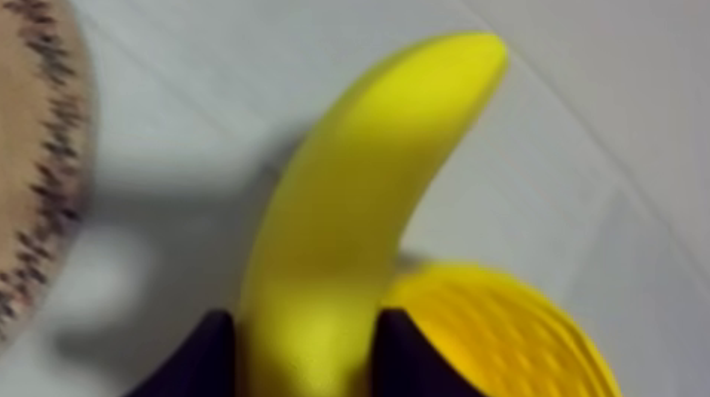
For this image, determine the depth of the spot at pixel (52,326). Reply in plain English.
The depth of the spot at pixel (52,326) is 26.2 cm.
Find the distance between the spot at pixel (620,141) and the camera. Reply in plain English.
The depth at the spot at pixel (620,141) is 41.5 cm.
what is distance of the spot at pixel (640,359) to the camera
Reply in plain English.
The photo places the spot at pixel (640,359) at a depth of 40.4 cm.
camera to the spot at pixel (135,84) distance pls
Reply in plain English.
From where the picture was taken, the spot at pixel (135,84) is about 30.1 cm away.
How far from the camera would you say the spot at pixel (271,88) is? Reply in plain English.
As far as I can tell, the spot at pixel (271,88) is 33.1 cm from the camera.
Tell me the distance between the spot at pixel (52,326) and the spot at pixel (115,115). Reply in plain English.
The 3D distance between the spot at pixel (52,326) and the spot at pixel (115,115) comes to 11.8 cm.
Can you tell how far the spot at pixel (115,115) is from the camera? Reply in plain English.
Along the camera's viewing axis, the spot at pixel (115,115) is 29.4 cm out.
